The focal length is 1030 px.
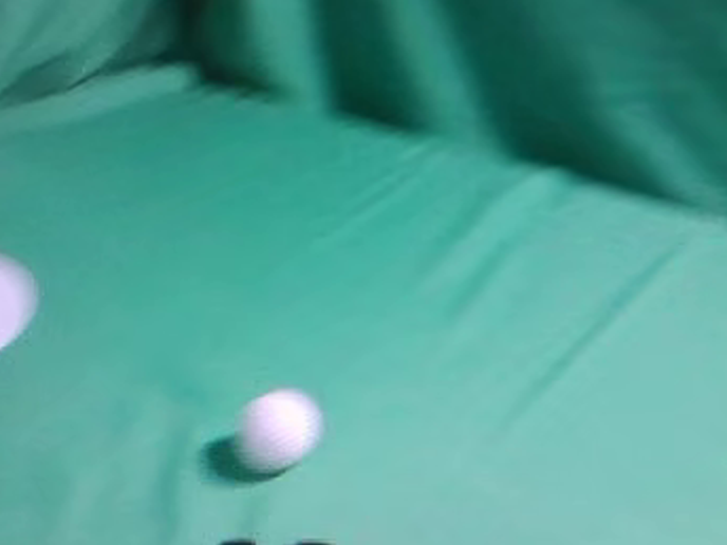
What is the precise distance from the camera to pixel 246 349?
65.4cm

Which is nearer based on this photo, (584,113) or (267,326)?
(267,326)

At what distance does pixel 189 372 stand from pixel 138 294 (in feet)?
0.34

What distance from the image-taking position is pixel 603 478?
0.55 metres

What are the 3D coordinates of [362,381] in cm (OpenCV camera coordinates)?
(-0.1, 6.5, 62.2)

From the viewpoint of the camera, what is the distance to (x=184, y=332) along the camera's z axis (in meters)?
0.67

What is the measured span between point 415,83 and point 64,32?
333mm

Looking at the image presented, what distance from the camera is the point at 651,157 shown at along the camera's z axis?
81.1 cm

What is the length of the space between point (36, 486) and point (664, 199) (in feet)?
1.68

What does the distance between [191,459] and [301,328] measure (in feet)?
0.45

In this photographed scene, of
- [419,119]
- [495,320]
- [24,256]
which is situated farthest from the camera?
[419,119]

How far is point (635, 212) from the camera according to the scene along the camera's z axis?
0.78 m

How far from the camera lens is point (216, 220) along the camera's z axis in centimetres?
79.8

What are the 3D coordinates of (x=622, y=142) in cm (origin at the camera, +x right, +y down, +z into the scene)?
(19.6, -9.9, 82.0)

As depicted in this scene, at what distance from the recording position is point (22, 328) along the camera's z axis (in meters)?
0.68

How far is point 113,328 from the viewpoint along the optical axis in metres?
0.68

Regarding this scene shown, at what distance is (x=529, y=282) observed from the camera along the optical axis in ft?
2.33

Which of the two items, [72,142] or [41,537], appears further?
[72,142]

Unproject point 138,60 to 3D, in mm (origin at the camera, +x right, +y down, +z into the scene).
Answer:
(-226, -213, 1033)

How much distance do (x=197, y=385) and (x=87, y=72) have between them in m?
0.49

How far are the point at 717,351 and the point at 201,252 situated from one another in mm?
355

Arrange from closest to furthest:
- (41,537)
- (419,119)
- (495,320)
1. (41,537)
2. (495,320)
3. (419,119)
